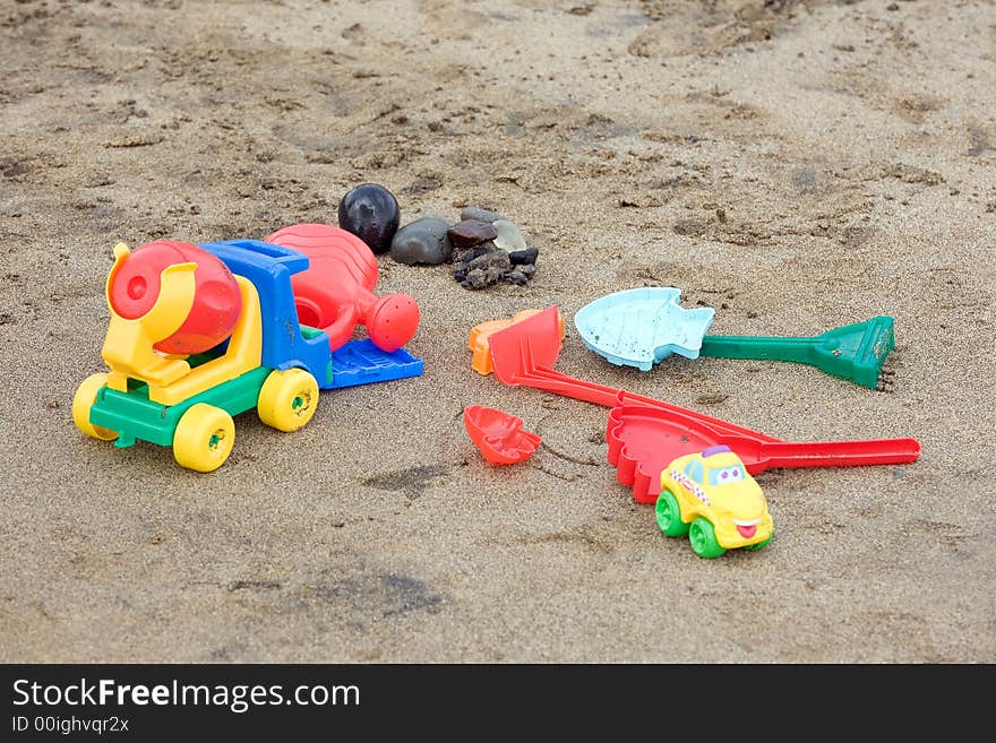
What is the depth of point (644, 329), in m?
3.30
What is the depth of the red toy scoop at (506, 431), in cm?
283.4
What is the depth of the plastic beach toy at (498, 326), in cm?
320.9
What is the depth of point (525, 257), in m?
3.76
